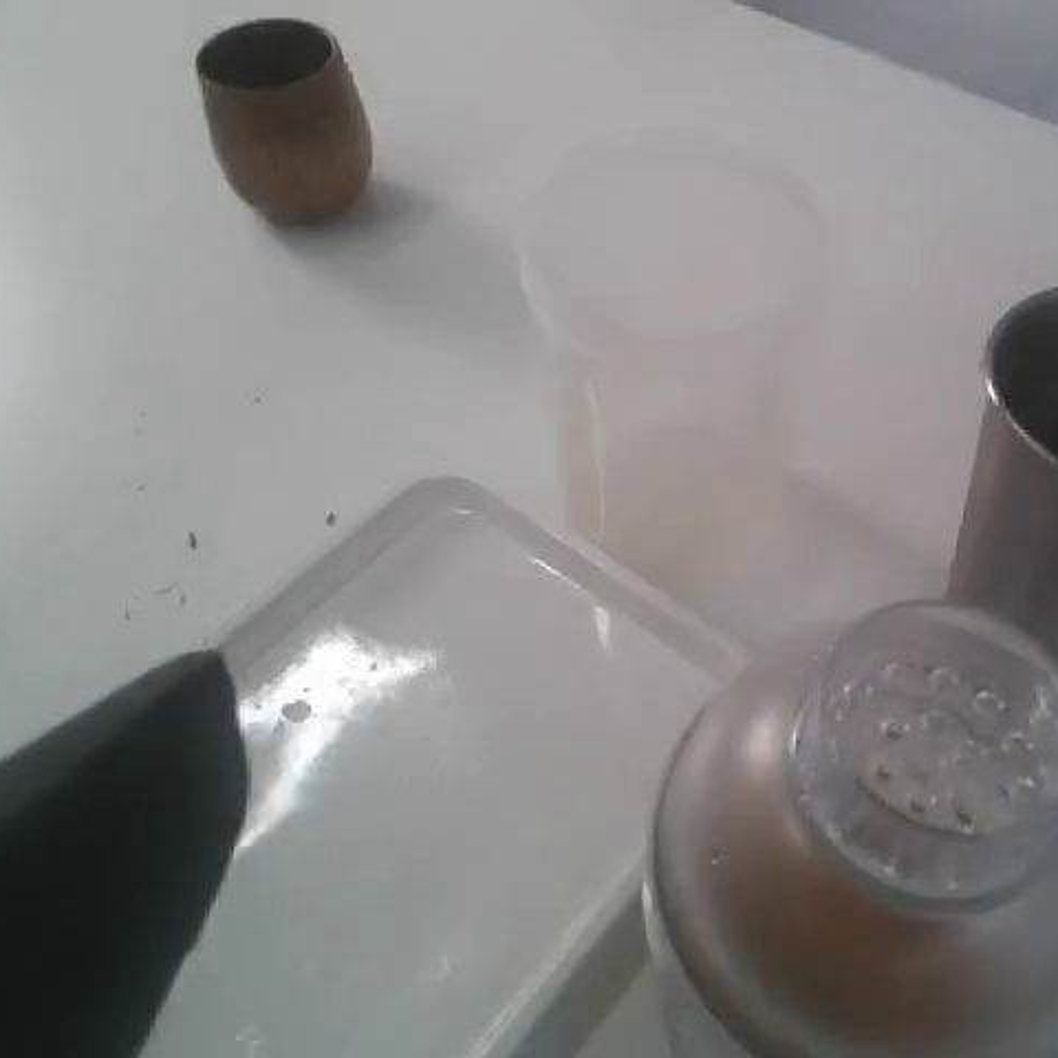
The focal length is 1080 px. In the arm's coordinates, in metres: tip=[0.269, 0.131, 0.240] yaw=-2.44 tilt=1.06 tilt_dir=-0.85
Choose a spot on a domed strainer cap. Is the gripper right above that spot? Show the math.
Domed strainer cap: at (942, 752)
Going straight down, the gripper lands at: (687, 1010)
Offset right in the image ~ 0.040 m
Offset up in the image ~ 0.026 m
Image right, in the arm's axes = (cos(yaw), sin(yaw)) = (cos(-2.44), sin(-2.44)) = (-0.764, -0.645)
Image up, in the arm's axes = (-sin(yaw), cos(yaw)) = (0.645, -0.764)
Move = offset right * image right + offset up * image up = 0.040 * (-0.764, -0.645) + 0.026 * (0.645, -0.764) = (-0.014, -0.046) m
Goal = tip + move = (0.269, 0.131) + (-0.014, -0.046) = (0.255, 0.085) m
Distance to move = sqrt((-0.014)**2 + (-0.046)**2) = 0.048 m
Lined up (within 0.02 m)? 0.048 >= 0.02, so no
